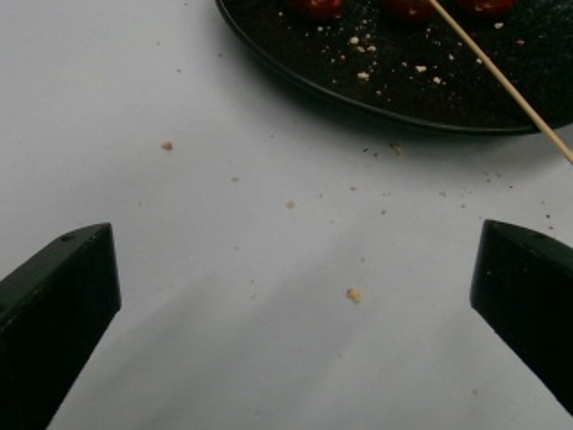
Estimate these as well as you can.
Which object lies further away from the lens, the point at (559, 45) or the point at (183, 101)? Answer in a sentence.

Of the point at (559, 45) and the point at (183, 101), the one with the larger depth is the point at (559, 45).

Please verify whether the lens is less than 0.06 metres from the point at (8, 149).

no

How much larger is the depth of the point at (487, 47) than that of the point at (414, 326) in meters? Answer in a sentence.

Behind the point at (414, 326), at a greater camera distance, sits the point at (487, 47), by 0.075 metres.

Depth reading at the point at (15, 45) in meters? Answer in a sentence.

The point at (15, 45) appears at a camera distance of 0.177 metres.

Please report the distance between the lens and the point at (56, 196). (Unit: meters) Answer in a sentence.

The distance between the camera and the point at (56, 196) comes out to 0.138 metres.

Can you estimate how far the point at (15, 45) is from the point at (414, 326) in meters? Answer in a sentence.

The segment joining the point at (414, 326) and the point at (15, 45) has a length of 0.215 metres.

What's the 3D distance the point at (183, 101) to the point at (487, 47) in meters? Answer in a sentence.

The estimated distance from the point at (487, 47) to the point at (183, 101) is 0.156 metres.

